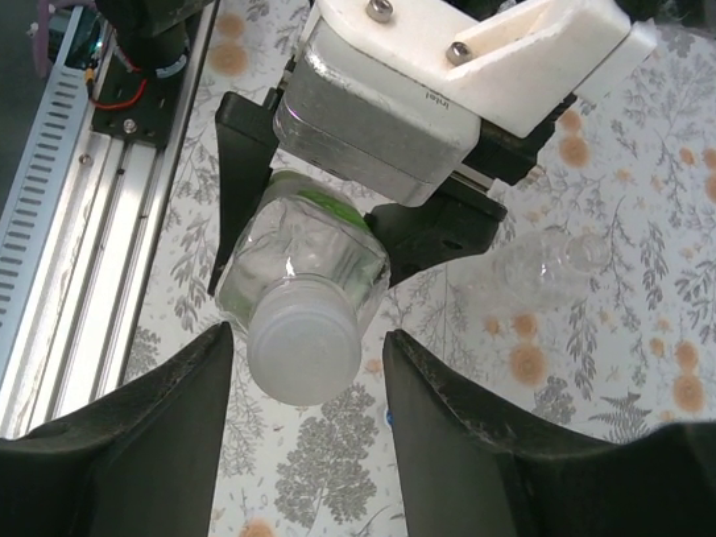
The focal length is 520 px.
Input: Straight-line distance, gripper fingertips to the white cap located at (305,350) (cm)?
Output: 0.5
